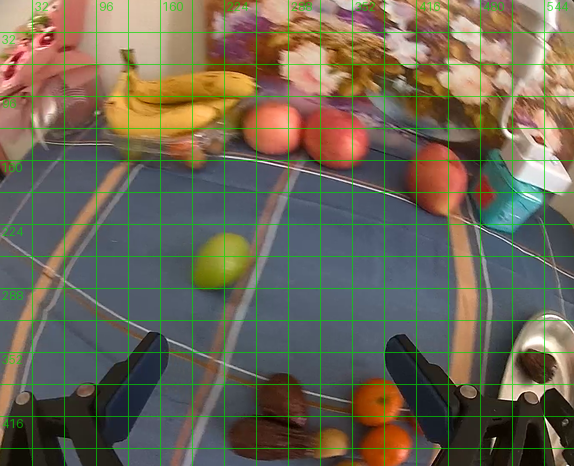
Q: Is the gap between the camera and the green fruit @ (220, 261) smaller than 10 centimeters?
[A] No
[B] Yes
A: A
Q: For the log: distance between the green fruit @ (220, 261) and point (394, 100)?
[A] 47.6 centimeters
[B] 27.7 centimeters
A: B
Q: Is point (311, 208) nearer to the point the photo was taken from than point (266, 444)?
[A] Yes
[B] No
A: B
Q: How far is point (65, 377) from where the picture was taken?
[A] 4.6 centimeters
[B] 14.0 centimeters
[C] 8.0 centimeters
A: B
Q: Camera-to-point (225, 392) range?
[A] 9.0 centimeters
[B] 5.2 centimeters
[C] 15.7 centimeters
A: C
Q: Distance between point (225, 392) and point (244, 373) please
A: 2.0 centimeters
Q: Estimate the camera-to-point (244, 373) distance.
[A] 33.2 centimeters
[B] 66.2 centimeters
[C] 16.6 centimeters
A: C
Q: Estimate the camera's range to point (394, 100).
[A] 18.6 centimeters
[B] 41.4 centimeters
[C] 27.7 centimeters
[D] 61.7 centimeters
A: C
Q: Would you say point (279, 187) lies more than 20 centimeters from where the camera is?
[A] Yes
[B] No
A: A
